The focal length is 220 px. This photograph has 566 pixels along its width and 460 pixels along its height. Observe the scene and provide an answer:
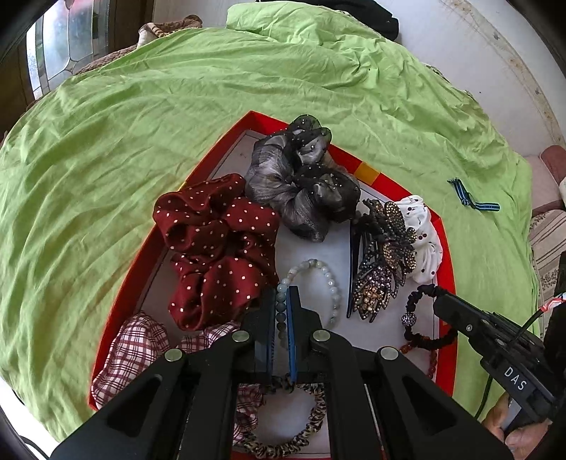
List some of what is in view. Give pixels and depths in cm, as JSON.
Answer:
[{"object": "tray", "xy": [448, 248], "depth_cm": 20.1}, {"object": "green sheet", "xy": [142, 142], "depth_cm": 16.2}]

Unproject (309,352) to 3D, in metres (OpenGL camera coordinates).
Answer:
(0.010, -0.043, -0.072)

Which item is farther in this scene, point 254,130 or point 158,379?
point 254,130

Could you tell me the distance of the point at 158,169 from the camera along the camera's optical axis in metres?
0.157

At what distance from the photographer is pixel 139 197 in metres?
0.141

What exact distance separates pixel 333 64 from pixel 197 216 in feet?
1.431

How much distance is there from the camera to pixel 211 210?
113 millimetres

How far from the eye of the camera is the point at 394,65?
326mm

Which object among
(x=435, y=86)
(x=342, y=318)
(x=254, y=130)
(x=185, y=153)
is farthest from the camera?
(x=435, y=86)

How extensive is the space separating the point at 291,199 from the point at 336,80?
14.73 inches

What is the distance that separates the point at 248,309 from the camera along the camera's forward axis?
0.360ft

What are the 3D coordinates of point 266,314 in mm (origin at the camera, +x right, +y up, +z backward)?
(-7, -35, -93)

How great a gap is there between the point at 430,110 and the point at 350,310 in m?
0.502

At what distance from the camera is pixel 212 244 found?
10.9 centimetres

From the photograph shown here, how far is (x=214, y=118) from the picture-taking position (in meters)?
0.203

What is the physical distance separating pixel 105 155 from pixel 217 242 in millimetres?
151

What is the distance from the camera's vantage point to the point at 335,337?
77mm

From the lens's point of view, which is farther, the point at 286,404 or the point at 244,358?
the point at 286,404
